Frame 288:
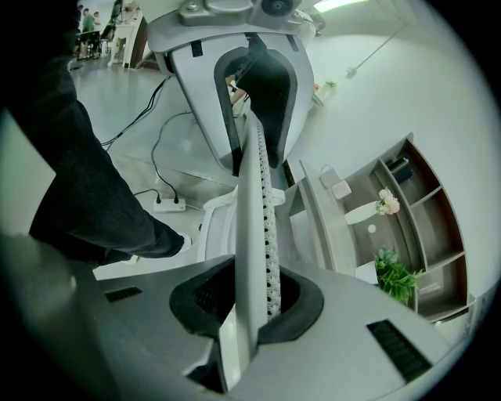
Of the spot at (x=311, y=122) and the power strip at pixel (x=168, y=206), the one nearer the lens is the power strip at pixel (x=168, y=206).
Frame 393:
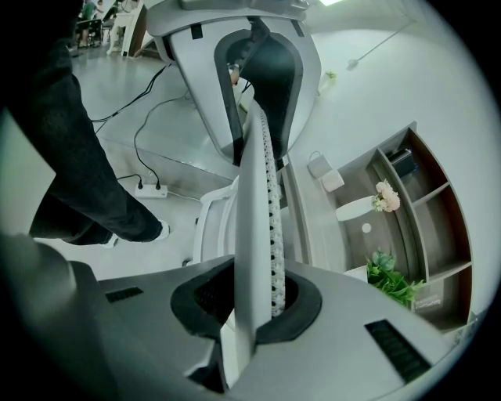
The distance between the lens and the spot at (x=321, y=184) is 53.1 centimetres.
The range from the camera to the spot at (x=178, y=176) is 72.7 centimetres.
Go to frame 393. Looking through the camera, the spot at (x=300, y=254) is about 33.8 centimetres away.
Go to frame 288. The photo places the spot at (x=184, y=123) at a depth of 83.2 centimetres.
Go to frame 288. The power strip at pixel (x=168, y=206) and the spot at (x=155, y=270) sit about 42.5 centimetres from each other.
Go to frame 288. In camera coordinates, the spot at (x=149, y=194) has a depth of 68.7 centimetres.
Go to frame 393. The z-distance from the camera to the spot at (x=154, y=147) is 55.3 centimetres.
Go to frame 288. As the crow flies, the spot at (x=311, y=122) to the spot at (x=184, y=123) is 125.5 centimetres.
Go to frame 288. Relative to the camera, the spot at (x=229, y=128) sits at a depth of 7.0 centimetres.
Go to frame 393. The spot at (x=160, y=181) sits 73.3 centimetres from the camera.
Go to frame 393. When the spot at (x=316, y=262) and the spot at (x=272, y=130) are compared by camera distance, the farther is the spot at (x=316, y=262).
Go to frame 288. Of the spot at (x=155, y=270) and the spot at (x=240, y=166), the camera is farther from the spot at (x=155, y=270).
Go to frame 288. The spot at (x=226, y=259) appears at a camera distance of 9.0 centimetres.
